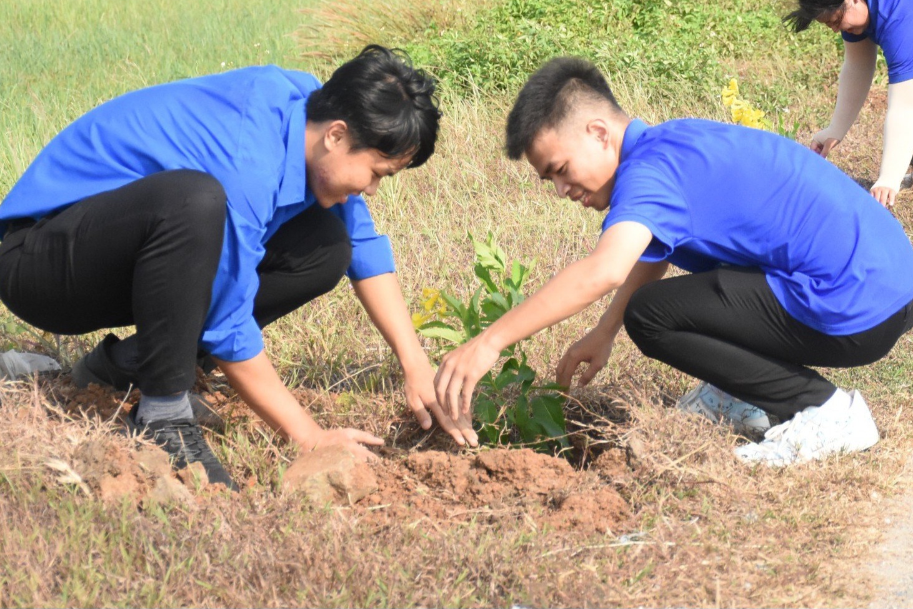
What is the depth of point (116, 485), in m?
2.865
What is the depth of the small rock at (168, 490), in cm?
287.7
